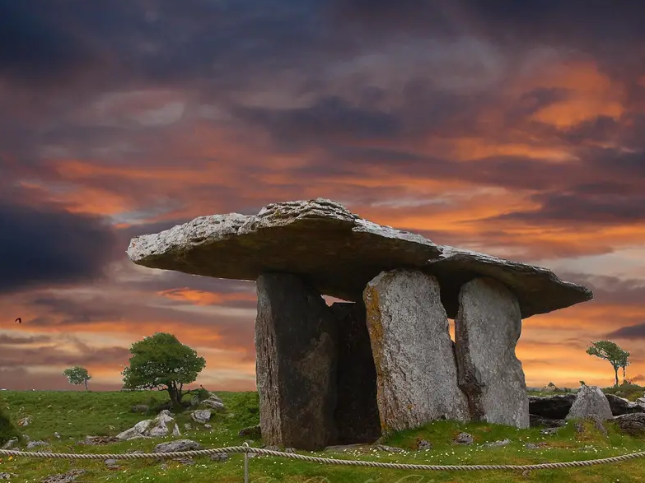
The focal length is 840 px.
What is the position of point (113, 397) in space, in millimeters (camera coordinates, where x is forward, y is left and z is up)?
(74824, 18756, -13962)

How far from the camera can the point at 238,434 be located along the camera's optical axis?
30.9m

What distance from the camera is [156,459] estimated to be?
75.2 feet

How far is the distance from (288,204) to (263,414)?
28.0ft

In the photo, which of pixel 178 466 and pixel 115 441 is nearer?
pixel 178 466

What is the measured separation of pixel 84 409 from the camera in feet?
220

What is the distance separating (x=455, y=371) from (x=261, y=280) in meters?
7.46

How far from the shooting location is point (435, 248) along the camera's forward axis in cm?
2770

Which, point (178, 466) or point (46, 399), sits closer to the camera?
point (178, 466)

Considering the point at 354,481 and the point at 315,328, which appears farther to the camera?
the point at 315,328

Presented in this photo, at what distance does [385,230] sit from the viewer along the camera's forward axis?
26678 mm

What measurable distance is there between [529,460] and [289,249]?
10678 millimetres

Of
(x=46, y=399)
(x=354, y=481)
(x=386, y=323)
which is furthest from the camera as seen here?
(x=46, y=399)

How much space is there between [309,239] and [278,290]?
375 cm

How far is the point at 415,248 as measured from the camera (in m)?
27.5

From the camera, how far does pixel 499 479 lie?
19777mm

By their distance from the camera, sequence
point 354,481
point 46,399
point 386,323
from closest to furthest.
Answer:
point 354,481 < point 386,323 < point 46,399

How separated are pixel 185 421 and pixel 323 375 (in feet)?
93.4

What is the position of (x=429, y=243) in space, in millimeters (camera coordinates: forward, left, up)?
(27608, -3516, -57)

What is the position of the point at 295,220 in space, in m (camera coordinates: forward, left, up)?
(25.12, 0.81, 0.64)

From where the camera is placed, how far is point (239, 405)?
39.8 m

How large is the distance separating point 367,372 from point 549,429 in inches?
294

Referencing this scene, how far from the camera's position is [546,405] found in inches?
1409
